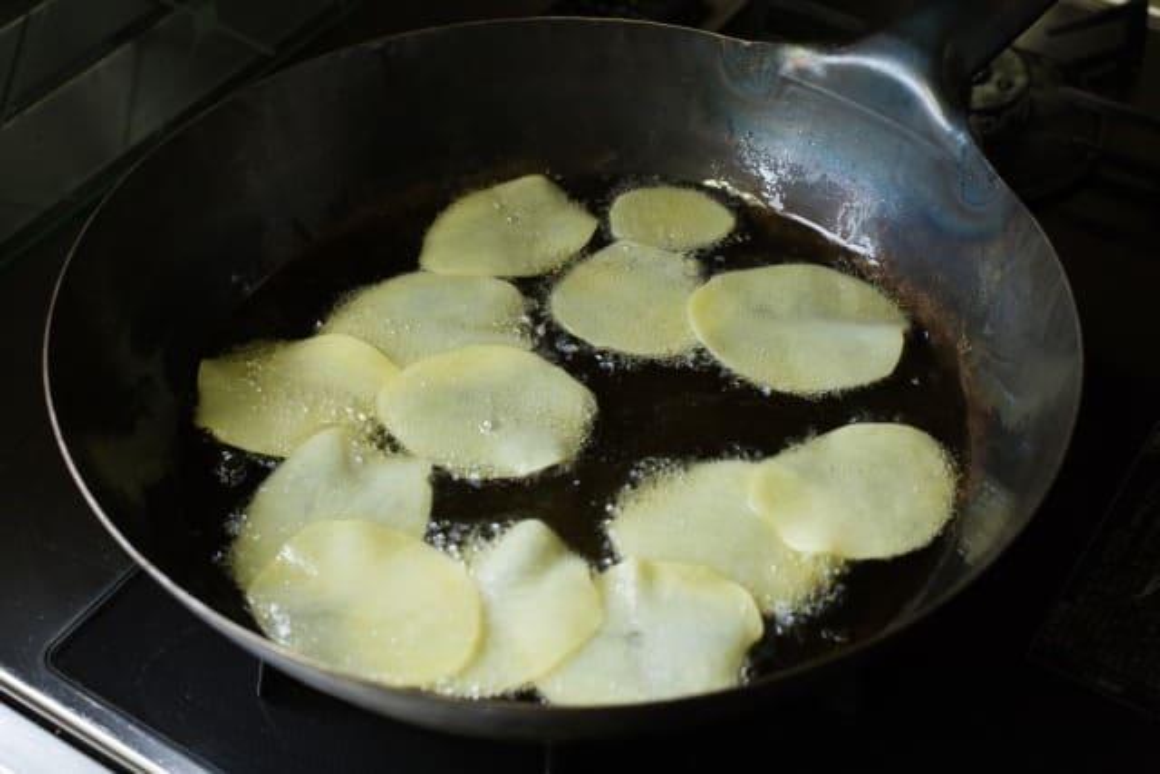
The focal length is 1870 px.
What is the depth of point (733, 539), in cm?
50.2
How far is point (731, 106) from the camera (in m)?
0.610
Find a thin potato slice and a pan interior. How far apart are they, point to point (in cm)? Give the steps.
Thin potato slice: pixel (370, 604), depth ≈ 48.0 cm
Pan interior: pixel (589, 144), depth ≈ 62.3 cm
Gap in the image plane ≈ 14.8 cm
Depth gap = 62.3 − 48.0 = 14.3 cm
Distance = √(gap in the image plane² + depth gap²) = √(14.8² + 14.3²) = 20.6 cm
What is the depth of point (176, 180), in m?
0.560
